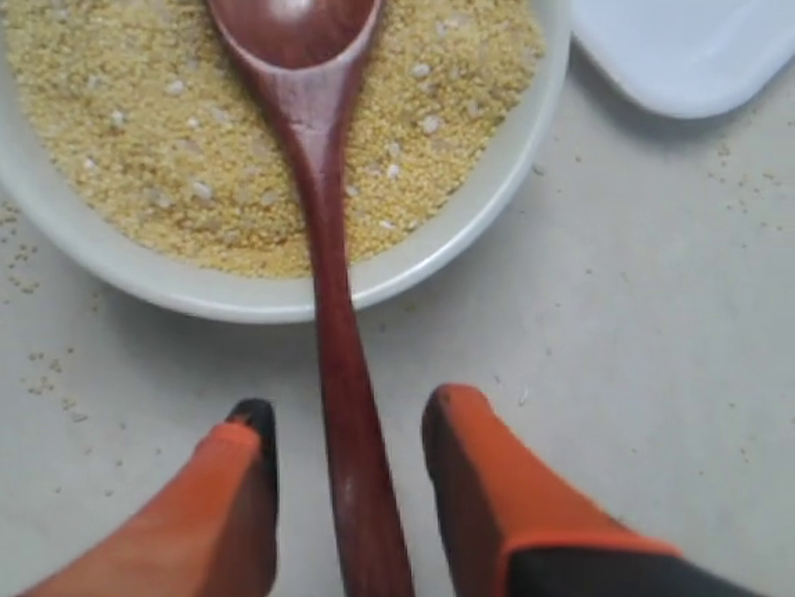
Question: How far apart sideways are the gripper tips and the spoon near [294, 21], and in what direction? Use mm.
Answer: Left 13 millimeters.

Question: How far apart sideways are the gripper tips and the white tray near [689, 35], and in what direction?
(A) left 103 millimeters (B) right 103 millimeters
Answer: B

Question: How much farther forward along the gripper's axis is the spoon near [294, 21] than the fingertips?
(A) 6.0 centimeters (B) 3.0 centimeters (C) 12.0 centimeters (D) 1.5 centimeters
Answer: A

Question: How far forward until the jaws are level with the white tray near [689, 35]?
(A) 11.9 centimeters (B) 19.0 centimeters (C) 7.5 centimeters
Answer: A

